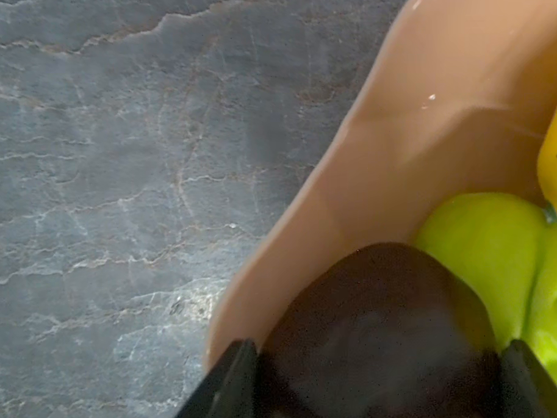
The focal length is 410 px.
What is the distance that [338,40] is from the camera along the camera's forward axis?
0.144 meters

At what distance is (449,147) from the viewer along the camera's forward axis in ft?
0.414

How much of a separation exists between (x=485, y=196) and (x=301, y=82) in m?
0.077

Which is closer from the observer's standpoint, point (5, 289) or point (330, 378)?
point (330, 378)

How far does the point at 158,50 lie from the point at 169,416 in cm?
14.3

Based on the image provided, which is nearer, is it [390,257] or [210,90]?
[390,257]

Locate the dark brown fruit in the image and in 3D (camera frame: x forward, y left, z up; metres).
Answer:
[375,384], at (0.084, -0.020, -0.032)

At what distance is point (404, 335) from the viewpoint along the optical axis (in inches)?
3.39

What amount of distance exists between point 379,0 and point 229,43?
5.7 cm

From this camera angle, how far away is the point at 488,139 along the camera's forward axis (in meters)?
0.128

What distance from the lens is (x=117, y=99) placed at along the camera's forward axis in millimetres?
162

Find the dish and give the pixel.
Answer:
(479, 33)

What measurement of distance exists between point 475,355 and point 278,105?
0.104 m

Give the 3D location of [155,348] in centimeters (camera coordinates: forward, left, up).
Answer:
(19.4, 4.6, -5.1)

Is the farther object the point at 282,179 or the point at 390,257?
the point at 282,179

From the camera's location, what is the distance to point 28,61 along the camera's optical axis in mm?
161

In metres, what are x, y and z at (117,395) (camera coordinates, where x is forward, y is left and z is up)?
(0.203, 0.062, -0.069)

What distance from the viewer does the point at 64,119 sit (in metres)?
0.166

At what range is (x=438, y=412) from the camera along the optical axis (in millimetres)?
81
